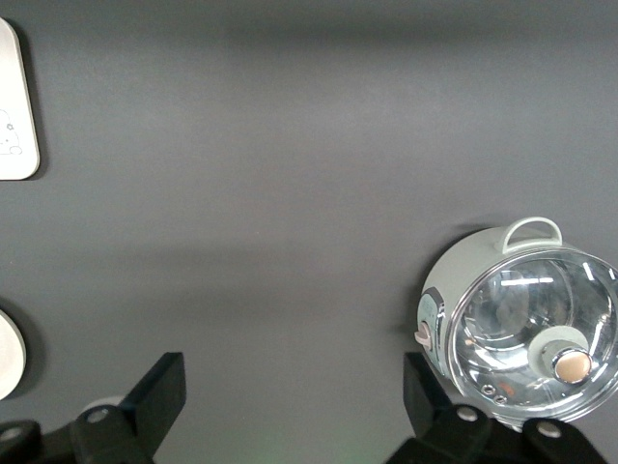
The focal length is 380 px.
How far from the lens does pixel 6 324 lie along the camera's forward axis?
0.58 m

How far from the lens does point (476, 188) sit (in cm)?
55.2

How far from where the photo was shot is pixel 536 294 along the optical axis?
532 millimetres

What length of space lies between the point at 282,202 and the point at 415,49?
0.28 meters

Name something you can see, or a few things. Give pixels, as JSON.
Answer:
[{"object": "glass-lidded pot", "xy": [521, 330]}]

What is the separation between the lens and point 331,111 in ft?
1.74

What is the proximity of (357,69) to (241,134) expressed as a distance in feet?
0.61

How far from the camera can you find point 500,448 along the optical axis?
9.7 centimetres

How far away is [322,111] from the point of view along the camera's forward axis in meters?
0.53

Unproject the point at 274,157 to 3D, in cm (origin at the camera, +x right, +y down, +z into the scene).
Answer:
(-5.4, -11.1, 54.5)

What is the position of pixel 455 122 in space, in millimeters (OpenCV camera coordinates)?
(206, -159, 532)

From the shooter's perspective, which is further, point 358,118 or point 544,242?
point 358,118

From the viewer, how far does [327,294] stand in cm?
59.1

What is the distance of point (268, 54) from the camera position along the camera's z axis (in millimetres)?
515

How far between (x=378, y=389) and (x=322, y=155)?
0.40m

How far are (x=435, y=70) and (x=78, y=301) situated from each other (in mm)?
649

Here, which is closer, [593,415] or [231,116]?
[231,116]

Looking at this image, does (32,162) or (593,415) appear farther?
(593,415)
